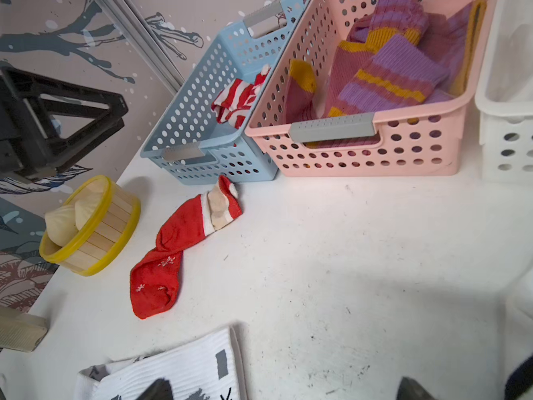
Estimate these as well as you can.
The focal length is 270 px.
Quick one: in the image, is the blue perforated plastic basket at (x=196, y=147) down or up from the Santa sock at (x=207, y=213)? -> Up.
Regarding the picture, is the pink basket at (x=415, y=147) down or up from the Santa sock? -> Up.
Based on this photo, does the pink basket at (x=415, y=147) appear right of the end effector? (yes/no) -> Yes.
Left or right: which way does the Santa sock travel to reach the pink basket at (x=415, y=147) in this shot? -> Right.
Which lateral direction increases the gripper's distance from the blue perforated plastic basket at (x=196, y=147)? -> Right.
